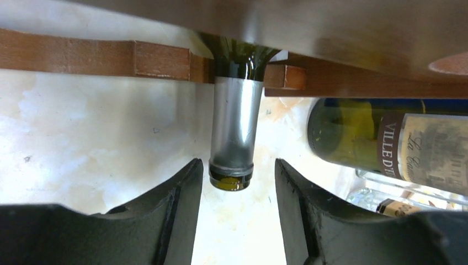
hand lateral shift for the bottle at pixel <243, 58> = 0.003 m right
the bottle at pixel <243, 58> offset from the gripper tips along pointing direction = 0.028 m
